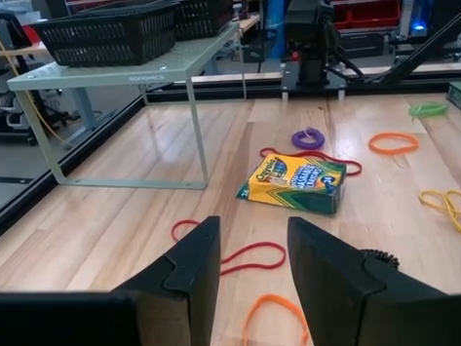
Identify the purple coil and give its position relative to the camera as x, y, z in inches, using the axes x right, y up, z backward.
(5.2, 2.7, -19.1)
